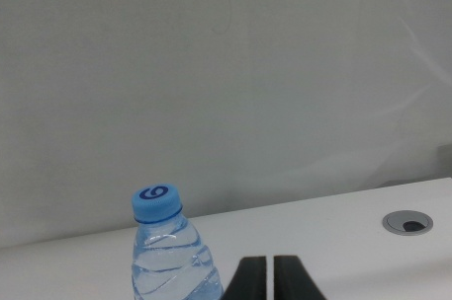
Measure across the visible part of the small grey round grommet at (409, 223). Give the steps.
Actual size ≈ 5.5 cm
Edges: (383, 223), (432, 223)
Size in pixels = 432 - 383 = 49 px
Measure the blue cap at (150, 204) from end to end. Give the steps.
Actual size ≈ 3.0 cm
Edges: (132, 210), (179, 196)
Size in pixels = √((179 - 132)² + (210 - 196)²) = 49 px
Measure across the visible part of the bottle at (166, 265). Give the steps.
Actual size ≈ 5.5 cm
Edges: (132, 276), (210, 253)
Size in pixels = √((210 - 132)² + (276 - 253)²) = 81 px
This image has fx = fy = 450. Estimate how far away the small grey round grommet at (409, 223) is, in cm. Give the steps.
Depth = focal length · actual size / size in pixels = 450 · 5.5 / 49 = 50.5 cm
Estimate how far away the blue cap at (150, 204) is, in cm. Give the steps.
Depth = focal length · actual size / size in pixels = 450 · 3.0 / 49 = 27.6 cm
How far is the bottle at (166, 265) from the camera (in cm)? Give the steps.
Depth = focal length · actual size / size in pixels = 450 · 5.5 / 81 = 30.6 cm
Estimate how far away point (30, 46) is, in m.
0.51
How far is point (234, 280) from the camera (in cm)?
10.1
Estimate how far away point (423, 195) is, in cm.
59.7
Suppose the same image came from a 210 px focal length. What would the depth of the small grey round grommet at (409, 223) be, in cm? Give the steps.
Depth = focal length · actual size / size in pixels = 210 · 5.5 / 49 = 23.6 cm
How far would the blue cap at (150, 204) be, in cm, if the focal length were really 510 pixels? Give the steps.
Depth = focal length · actual size / size in pixels = 510 · 3.0 / 49 = 31.2 cm
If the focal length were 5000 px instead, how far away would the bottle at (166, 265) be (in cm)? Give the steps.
Depth = focal length · actual size / size in pixels = 5000 · 5.5 / 81 = 339.5 cm
